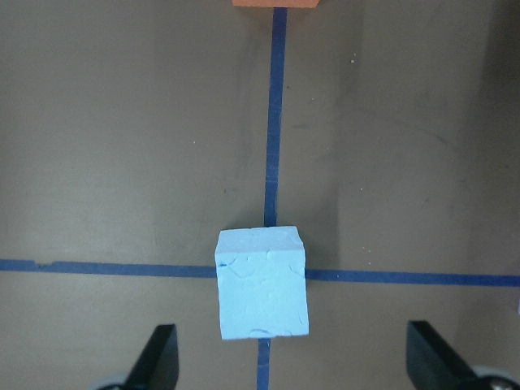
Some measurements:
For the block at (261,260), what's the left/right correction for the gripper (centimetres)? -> left 1.2 cm
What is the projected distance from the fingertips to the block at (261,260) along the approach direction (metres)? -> 0.087 m
